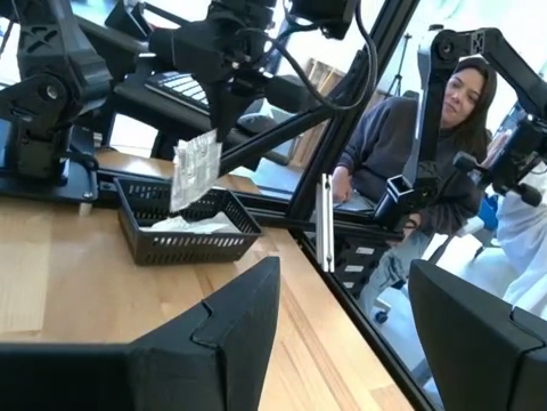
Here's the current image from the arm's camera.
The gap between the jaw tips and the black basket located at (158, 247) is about 13.3 in.
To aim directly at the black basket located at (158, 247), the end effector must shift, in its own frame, down.
